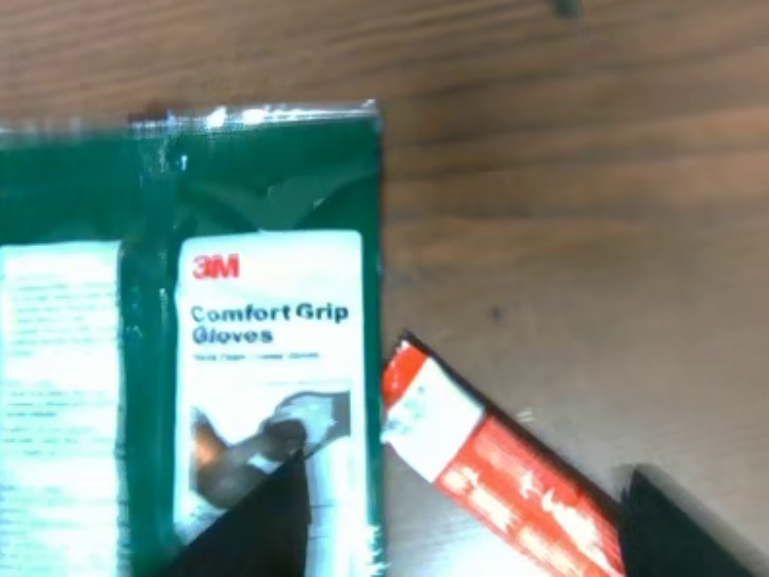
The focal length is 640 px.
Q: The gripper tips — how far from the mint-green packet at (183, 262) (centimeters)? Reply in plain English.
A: The mint-green packet at (183, 262) is located 15 cm from the end effector's fingertips.
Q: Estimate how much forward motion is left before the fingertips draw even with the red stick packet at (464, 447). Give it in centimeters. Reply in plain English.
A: The forward offset of the red stick packet at (464, 447) from the gripper's fingertips along the approach axis is 9 cm.
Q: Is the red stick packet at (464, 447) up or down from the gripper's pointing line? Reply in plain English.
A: In the gripper frame, the vertical direction toward the red stick packet at (464, 447) is down.
